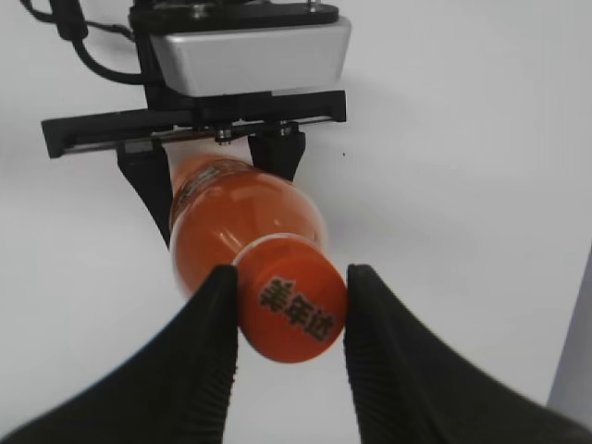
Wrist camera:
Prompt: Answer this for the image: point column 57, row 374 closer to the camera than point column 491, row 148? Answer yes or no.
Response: yes

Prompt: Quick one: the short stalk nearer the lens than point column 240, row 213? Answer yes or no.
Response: I can't answer that: there isn't a short stalk in the photo.

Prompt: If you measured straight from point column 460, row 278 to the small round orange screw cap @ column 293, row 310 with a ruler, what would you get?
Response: about 33.4cm

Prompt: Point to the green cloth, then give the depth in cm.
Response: There isn't a green cloth in this view.

